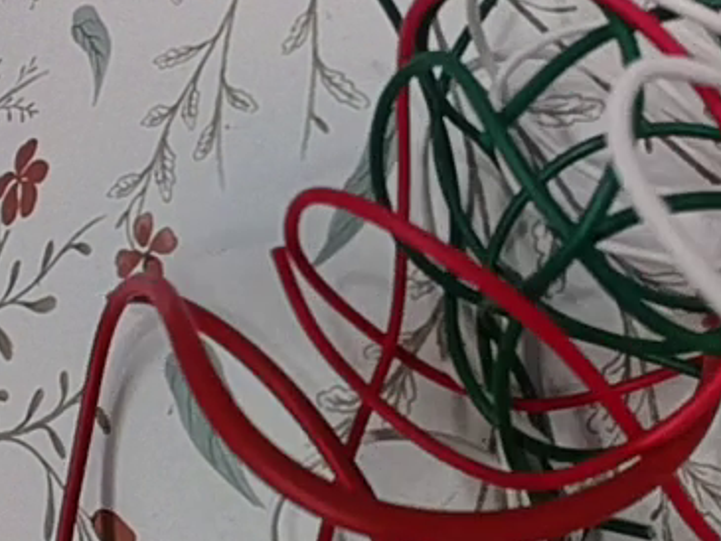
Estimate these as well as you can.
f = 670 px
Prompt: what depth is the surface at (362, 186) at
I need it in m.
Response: 0.114

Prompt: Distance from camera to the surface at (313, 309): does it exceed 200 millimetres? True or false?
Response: False.

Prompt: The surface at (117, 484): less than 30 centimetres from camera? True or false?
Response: True.

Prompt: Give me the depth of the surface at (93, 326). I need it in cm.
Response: 12.7

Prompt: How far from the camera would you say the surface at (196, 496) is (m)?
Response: 0.112

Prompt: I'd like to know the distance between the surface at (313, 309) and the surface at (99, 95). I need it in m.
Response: 0.075

